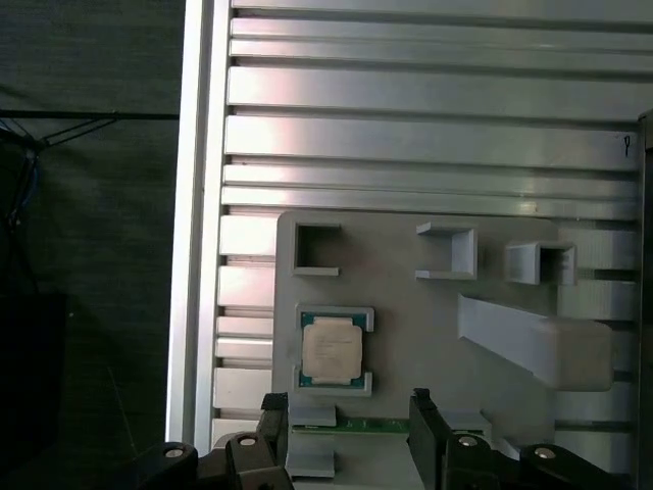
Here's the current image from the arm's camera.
**Question:** Between the cpu at x=332, y=350 and the grey tray at x=408, y=316, how far is it?
a: 36 millimeters b: 64 millimeters
**Answer:** b

**Question:** Along the viewing direction, how far away is the grey tray at x=408, y=316?
a: 155 millimeters b: 617 millimeters c: 78 millimeters d: 309 millimeters
**Answer:** d

**Question:** how far is it the spot at pixel x=351, y=451 to the spot at pixel x=554, y=168
a: 273 millimeters b: 176 millimeters
**Answer:** a

